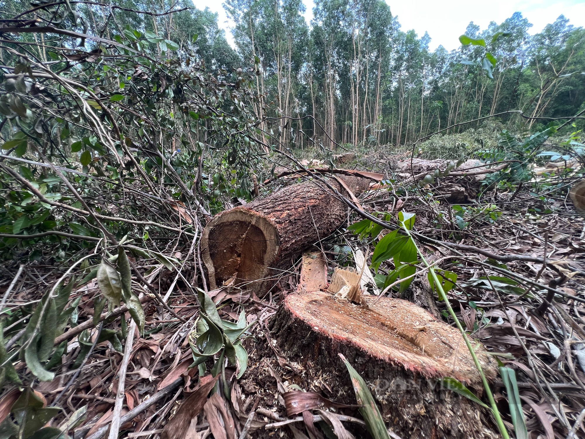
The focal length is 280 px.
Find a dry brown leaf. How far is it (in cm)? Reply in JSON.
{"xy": [307, 402], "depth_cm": 63.5}
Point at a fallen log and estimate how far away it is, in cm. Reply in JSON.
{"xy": [272, 231], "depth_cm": 117.6}
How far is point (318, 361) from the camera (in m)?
0.675
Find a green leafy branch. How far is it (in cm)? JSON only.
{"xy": [218, 338], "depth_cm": 59.2}
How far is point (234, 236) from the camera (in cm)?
120.5
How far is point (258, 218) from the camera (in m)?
1.176
